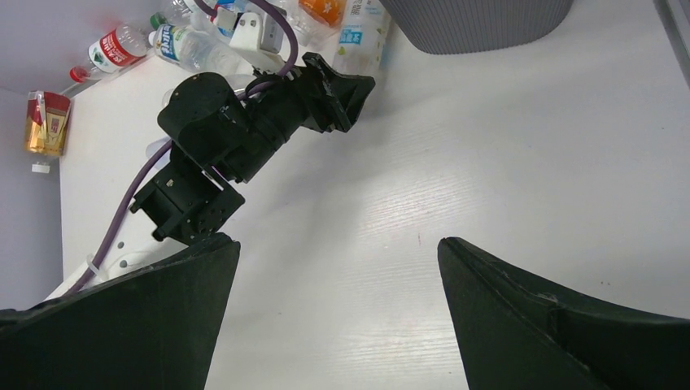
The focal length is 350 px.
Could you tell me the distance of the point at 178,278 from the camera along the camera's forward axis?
96 mm

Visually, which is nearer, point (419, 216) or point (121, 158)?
point (419, 216)

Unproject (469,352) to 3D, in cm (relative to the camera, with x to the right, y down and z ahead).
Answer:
(4.1, 5.1, 11.2)

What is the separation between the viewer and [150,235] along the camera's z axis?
1.093ft

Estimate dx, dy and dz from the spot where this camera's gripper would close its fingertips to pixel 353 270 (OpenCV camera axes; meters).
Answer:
(0.018, 0.088, 0.332)

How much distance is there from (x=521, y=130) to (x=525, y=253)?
143mm

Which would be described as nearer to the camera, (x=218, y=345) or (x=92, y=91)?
(x=218, y=345)

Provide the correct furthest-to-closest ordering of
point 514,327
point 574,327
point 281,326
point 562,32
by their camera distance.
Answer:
point 281,326
point 562,32
point 514,327
point 574,327

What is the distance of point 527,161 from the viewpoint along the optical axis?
15.85 inches

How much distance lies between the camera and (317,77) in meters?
0.37

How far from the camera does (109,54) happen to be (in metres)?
0.69

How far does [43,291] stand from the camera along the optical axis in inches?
29.71

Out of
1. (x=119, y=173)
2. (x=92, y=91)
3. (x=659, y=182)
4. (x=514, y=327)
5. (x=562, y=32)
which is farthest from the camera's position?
(x=92, y=91)

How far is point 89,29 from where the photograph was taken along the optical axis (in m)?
0.69

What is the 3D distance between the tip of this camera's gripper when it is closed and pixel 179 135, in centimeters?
20.9

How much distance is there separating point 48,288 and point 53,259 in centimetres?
6.4

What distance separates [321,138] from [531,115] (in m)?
0.28

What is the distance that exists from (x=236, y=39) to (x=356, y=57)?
0.16 meters

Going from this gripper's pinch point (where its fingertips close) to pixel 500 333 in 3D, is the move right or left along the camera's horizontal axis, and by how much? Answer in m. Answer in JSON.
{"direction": "right", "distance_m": 0.044}

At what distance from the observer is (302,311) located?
20.05 inches

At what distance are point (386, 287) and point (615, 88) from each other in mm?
344

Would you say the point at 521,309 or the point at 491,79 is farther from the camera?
the point at 491,79

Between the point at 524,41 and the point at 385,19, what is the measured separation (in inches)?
6.71

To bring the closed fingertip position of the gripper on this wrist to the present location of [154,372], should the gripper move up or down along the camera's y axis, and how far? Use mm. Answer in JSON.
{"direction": "down", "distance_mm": 25}

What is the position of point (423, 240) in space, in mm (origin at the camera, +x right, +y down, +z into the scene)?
(103, 59, 445)

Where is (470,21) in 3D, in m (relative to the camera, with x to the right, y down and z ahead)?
(0.134, -0.180, 0.364)

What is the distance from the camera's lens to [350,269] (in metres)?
0.48
